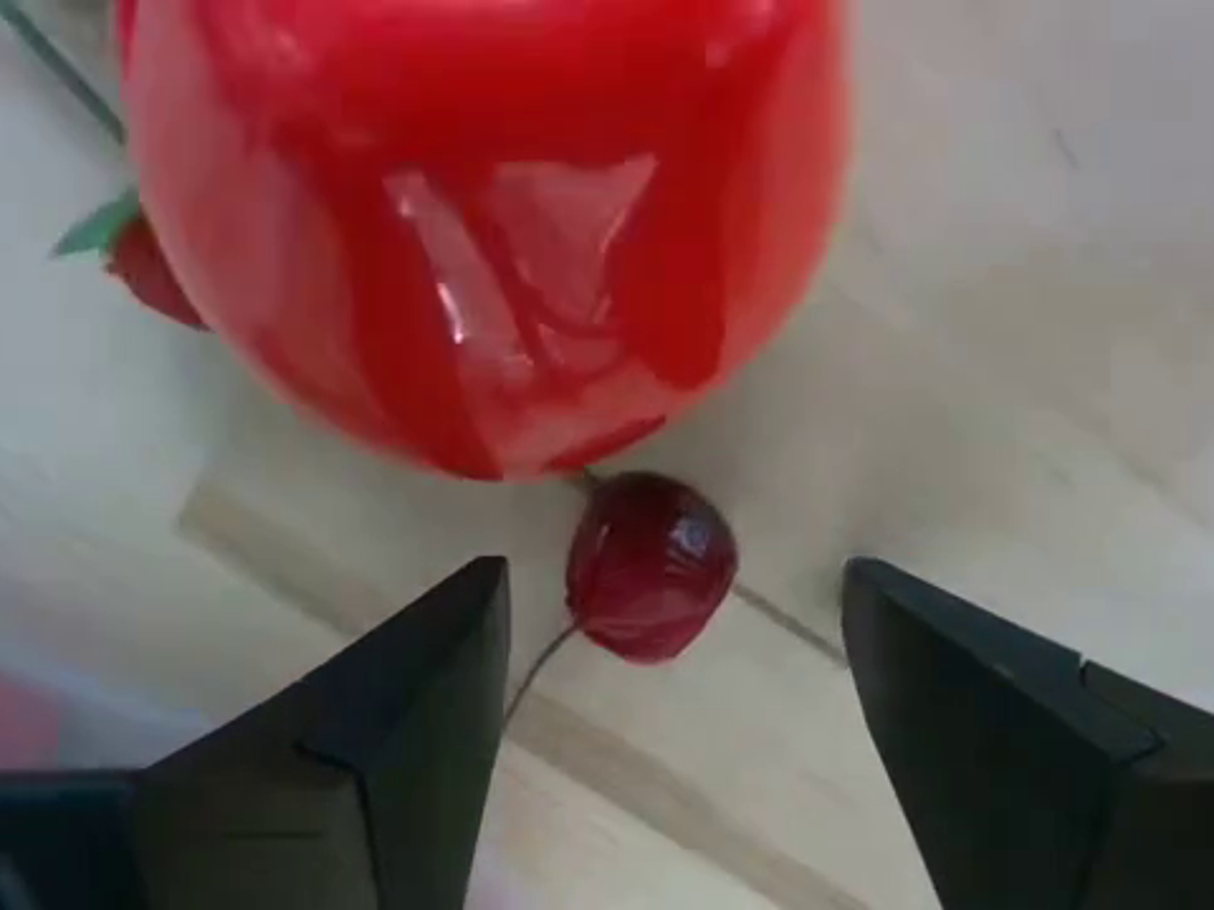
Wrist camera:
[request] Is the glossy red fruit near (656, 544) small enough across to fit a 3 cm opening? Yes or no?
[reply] yes
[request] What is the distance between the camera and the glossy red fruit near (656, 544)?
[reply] 9.4 cm.
